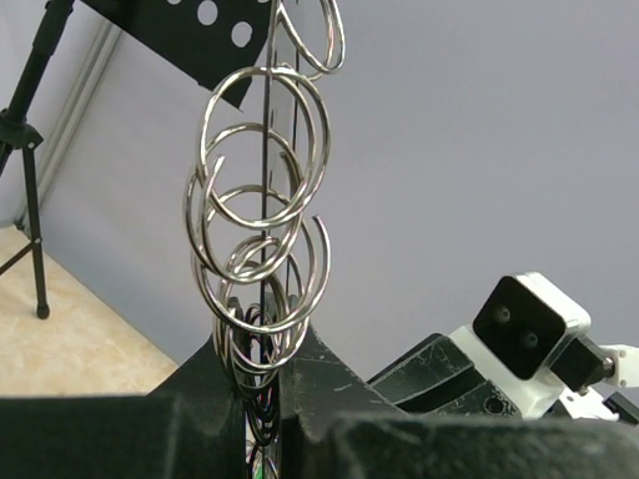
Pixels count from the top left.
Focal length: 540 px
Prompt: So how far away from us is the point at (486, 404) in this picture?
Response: 25.8 cm.

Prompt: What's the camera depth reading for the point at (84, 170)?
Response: 92.4 cm.

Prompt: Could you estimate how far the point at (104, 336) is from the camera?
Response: 81.0 cm.

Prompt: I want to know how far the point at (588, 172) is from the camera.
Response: 72.5 cm.

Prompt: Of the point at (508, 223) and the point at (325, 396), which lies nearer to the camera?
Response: The point at (325, 396).

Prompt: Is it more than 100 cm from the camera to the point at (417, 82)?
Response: No.

